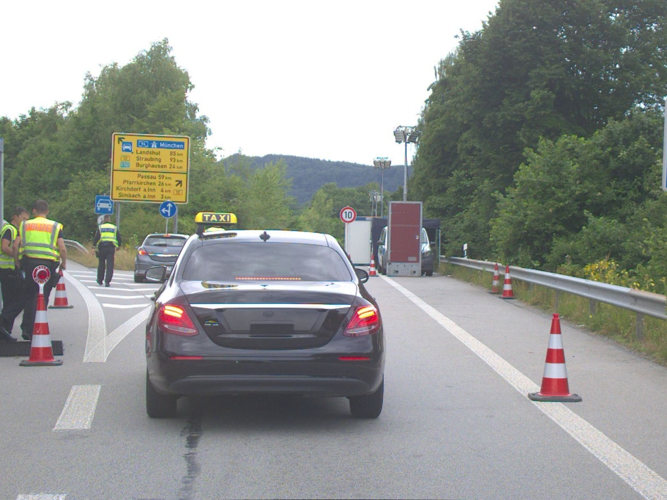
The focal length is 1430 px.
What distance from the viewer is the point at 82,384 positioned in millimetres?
13465

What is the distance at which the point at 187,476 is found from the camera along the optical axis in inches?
341

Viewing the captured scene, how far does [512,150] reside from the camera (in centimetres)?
5298

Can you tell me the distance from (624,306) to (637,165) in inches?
506

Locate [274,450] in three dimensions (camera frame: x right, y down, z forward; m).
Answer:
(-0.40, 1.36, 9.74)

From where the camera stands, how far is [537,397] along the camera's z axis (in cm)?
1294

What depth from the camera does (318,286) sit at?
33.0ft

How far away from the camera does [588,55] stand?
167 feet

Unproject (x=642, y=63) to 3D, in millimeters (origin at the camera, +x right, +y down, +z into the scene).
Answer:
(10856, -6518, 50189)

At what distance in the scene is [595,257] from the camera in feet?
100

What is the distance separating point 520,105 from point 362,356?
41.7 meters

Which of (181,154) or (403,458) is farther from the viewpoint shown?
(181,154)

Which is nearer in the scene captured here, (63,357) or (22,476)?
(22,476)

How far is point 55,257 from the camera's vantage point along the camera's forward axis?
17733 millimetres

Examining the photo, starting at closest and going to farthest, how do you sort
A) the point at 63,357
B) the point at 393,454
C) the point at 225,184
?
the point at 393,454 < the point at 63,357 < the point at 225,184

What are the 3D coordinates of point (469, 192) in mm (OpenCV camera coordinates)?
(6417, -2682, 67345)

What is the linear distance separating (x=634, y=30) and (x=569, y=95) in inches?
129

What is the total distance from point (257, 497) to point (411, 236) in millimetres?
43366

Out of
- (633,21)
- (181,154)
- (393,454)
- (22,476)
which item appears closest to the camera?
(22,476)

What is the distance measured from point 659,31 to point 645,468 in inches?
1764

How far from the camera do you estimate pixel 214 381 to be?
32.8ft

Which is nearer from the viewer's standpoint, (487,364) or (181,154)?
(487,364)

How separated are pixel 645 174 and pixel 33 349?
20.0 metres
